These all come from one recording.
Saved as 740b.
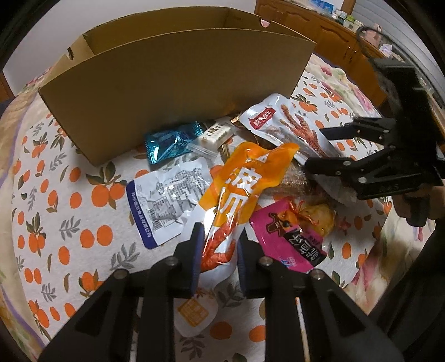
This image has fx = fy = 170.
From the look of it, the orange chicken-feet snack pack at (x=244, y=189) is 14 centimetres from the camera.
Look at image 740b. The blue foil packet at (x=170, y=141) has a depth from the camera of 17 centimetres.
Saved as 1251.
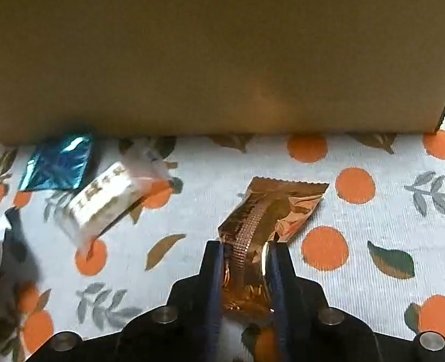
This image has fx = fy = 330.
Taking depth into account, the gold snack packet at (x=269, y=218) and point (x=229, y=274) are 3 centimetres apart.
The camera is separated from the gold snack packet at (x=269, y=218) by 13 centimetres.
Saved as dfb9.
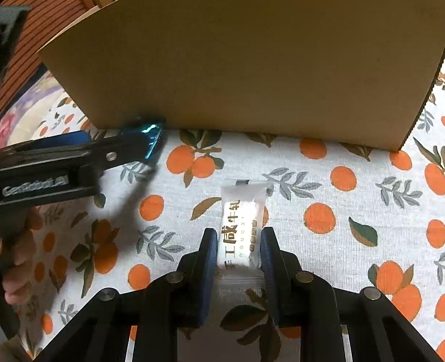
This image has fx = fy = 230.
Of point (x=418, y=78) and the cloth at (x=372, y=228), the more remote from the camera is the cloth at (x=372, y=228).
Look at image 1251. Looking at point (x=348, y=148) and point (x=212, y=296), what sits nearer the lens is point (x=212, y=296).
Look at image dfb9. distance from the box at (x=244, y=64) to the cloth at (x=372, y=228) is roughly 12 centimetres
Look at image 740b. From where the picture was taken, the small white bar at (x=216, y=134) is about 18 centimetres away.
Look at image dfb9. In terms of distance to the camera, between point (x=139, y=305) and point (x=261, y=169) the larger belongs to point (x=261, y=169).
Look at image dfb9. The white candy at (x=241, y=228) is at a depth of 12 centimetres.
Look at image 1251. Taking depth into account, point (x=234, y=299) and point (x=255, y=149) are 8 centimetres apart.
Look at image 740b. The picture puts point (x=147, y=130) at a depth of 17 centimetres.
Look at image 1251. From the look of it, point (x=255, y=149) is 17 centimetres from the camera.
